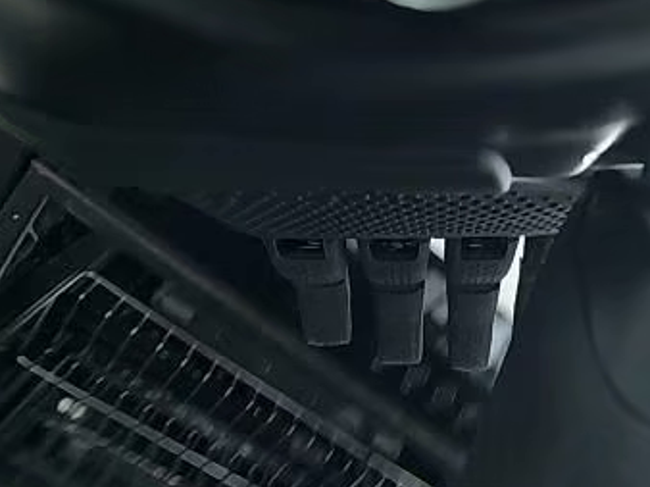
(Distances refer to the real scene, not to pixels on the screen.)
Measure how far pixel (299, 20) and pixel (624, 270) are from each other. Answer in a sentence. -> Going straight from pixel (299, 20) to pixel (624, 270) covers 4.1 centimeters.
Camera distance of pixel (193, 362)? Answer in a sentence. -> Seen from the camera, pixel (193, 362) lies at a depth of 44.5 centimeters.
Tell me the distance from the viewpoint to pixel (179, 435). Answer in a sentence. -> Pixel (179, 435) is at a depth of 45.3 centimeters.
